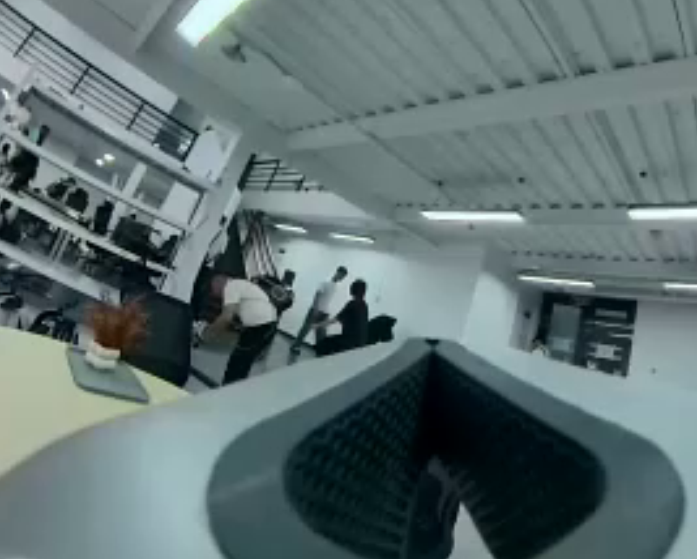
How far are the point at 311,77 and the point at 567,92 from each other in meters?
2.103

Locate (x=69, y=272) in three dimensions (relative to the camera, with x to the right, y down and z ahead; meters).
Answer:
(-2.455, 0.084, 3.322)

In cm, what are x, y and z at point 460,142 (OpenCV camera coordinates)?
(96.8, -116.6, 318.0)

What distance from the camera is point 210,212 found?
13.262 feet

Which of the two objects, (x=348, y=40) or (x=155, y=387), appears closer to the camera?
(x=155, y=387)

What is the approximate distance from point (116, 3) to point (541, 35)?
367.2 cm

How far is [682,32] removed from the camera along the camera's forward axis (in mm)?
1213

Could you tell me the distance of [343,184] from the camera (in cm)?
505.7

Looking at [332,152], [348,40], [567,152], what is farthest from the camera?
[332,152]

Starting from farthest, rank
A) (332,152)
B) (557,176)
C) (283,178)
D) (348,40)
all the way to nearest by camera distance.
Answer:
(283,178) > (332,152) > (557,176) > (348,40)

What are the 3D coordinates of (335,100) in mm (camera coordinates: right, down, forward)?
(-159, -1581, 3310)

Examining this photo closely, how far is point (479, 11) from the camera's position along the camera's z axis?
1660 millimetres

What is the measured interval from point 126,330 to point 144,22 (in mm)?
2737

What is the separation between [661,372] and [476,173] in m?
4.416

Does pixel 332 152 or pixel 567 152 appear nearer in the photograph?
pixel 567 152

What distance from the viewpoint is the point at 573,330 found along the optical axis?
5.927 m

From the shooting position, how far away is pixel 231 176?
4.137 metres

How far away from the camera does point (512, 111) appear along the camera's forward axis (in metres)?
2.215

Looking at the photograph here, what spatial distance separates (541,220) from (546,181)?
2.242 feet

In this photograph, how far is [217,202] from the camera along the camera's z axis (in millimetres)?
4084

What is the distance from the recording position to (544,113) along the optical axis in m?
2.054

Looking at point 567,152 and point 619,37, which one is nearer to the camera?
point 619,37

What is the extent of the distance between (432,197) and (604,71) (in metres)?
3.222
